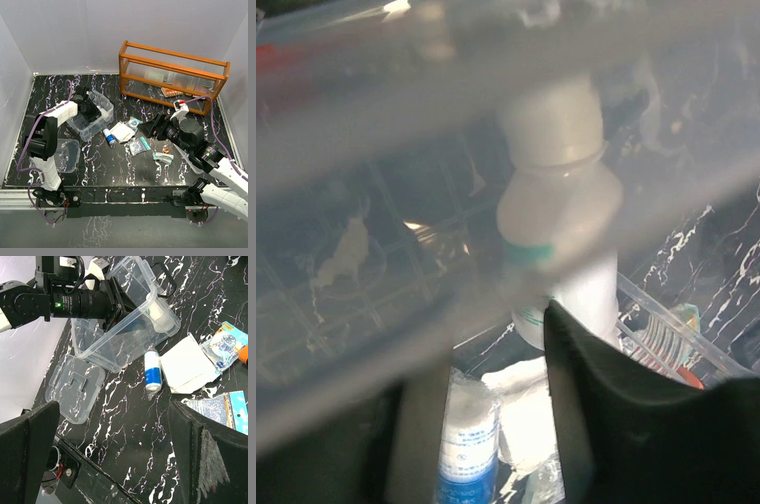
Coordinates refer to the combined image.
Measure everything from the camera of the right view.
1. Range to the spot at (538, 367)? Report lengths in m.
0.229 m
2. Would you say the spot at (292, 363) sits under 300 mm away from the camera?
yep
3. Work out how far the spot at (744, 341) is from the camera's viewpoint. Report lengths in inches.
15.5 in
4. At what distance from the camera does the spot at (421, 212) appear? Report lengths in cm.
15.3 cm
